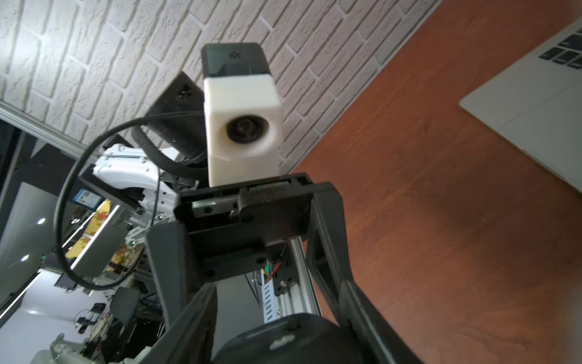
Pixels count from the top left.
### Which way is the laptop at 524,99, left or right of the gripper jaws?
Right

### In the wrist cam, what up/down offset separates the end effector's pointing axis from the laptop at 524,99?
Up 2.2 in

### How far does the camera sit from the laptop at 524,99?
11.0 in

